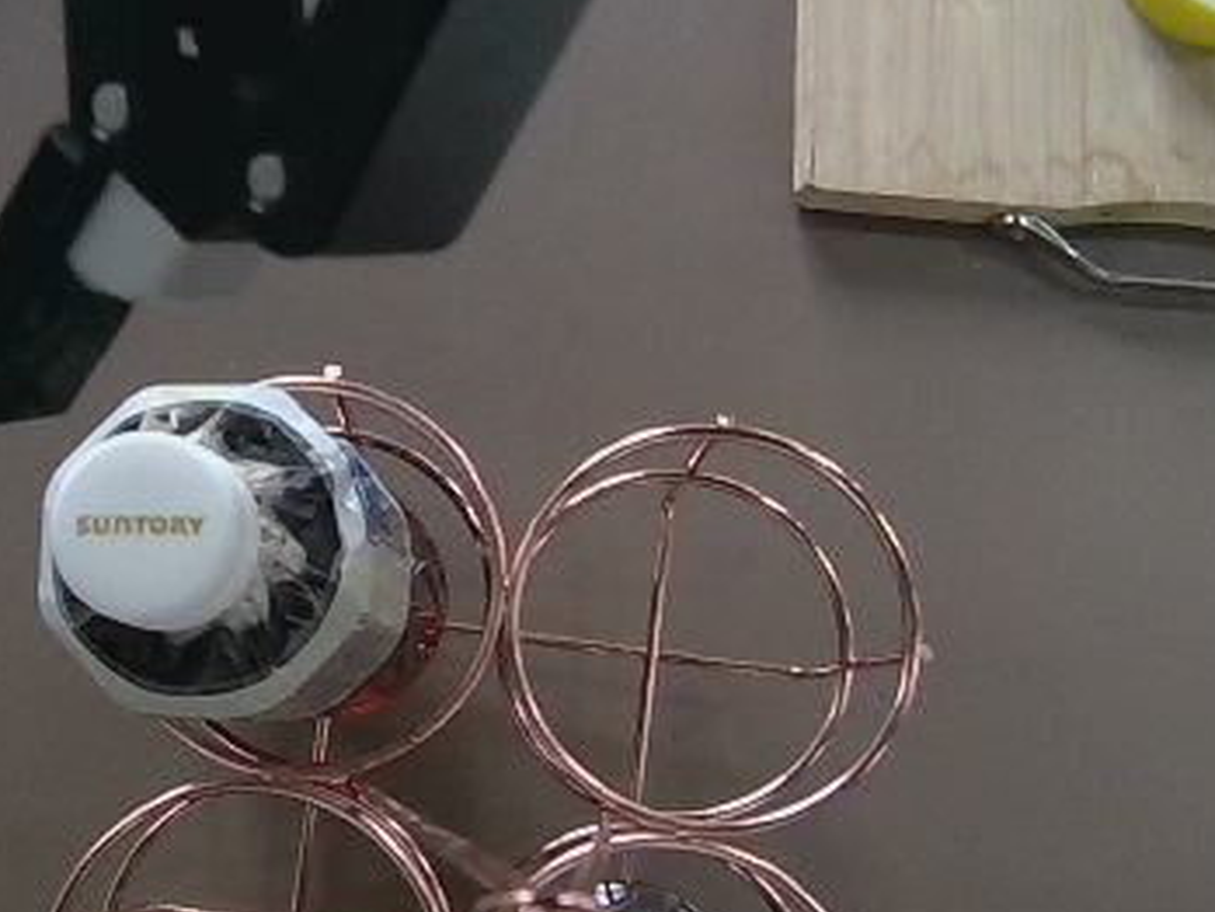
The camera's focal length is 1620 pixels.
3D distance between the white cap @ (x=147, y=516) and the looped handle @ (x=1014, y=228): 34 centimetres.
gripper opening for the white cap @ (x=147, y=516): 3 centimetres.
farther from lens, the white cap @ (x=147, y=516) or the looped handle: The looped handle.
